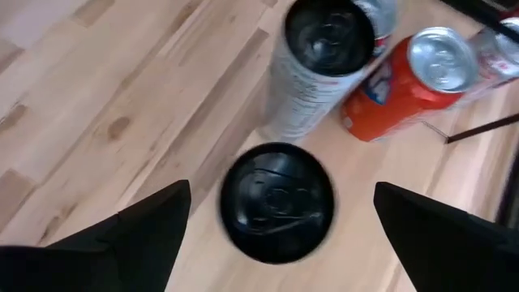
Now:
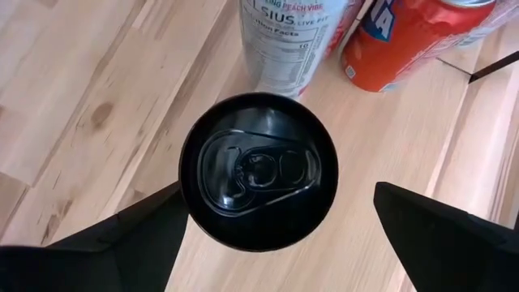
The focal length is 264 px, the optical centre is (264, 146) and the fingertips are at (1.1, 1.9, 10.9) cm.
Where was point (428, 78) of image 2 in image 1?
[412, 135]
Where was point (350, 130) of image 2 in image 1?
[346, 171]
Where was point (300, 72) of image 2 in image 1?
[310, 121]
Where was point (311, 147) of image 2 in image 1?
[317, 187]
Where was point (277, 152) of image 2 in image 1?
[292, 189]
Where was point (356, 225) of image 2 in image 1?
[341, 253]
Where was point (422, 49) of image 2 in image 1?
[409, 115]
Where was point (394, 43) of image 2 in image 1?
[387, 107]
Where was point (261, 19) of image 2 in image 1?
[290, 82]
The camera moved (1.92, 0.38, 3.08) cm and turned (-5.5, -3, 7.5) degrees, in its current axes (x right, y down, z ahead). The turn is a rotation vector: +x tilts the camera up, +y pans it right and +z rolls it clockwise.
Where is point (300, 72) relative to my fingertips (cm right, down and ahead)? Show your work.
In image 1: (310, 121)
Lens distortion: small
With the camera's turn undone = (310, 121) rotated by (5.5, 3, -7.5) degrees = (320, 88)
Shift in x = 320 - 300 = 20 px
Pixels from centre = 320 - 264 = 56 px
Depth = (focal length * move right - pixels from centre * move ahead) / shift = (264 * 1.92 - 56 * 3.08) / 20 = (506.88 - 172.48) / 20 = 334.4 / 20 = 16.7 cm
Right of the camera = (x - centre x) * depth / focal length = (300 - 264) * 16.7 / 264 = 2.3 cm
Down from the camera = (y - centre y) * depth / focal length = (72 - 146) * 16.7 / 264 = -4.7 cm
From the fingertips = (right, down, depth) - fingertips = (2.3, -4.7, 16.7) - (1.1, 1.9, 10.9) = (1.2, -6.6, 5.8) cm
Between the fingers? no
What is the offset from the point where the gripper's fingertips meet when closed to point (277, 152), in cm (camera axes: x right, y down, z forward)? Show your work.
In image 1: (292, 189)
Lens distortion: small
With the camera's turn undone = (292, 189) rotated by (5.5, 3, -7.5) degrees = (309, 159)
Shift in x = 309 - 277 = 32 px
Pixels from centre = 309 - 264 = 45 px
Depth = (focal length * move right - pixels from centre * move ahead) / shift = (264 * 1.92 - 45 * 3.08) / 32 = (506.88 - 138.6) / 32 = 368.28 / 32 = 11.5 cm
Right of the camera = (x - centre x) * depth / focal length = (277 - 264) * 11.5 / 264 = 0.6 cm
Down from the camera = (y - centre y) * depth / focal length = (152 - 146) * 11.5 / 264 = 0.3 cm
From the fingertips = (right, down, depth) - fingertips = (0.6, 0.3, 11.5) - (1.1, 1.9, 10.9) = (-0.5, -1.6, 0.6) cm
Between the fingers? maybe
